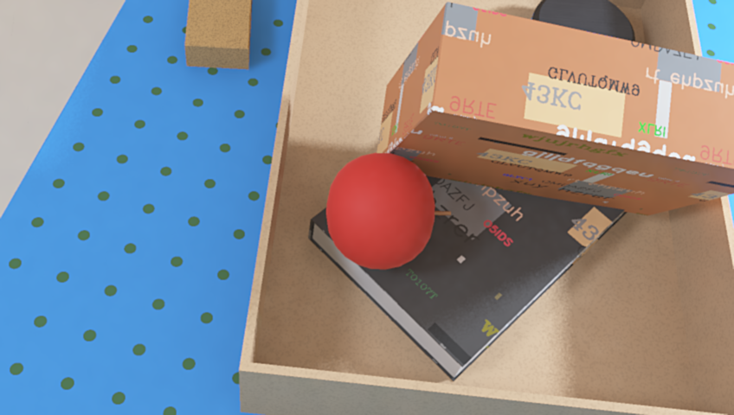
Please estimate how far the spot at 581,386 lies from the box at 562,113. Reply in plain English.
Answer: That's roughly 206 millimetres.
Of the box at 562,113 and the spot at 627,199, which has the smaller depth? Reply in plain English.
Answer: It looks like the box at 562,113 is nearer.
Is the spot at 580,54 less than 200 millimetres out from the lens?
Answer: no
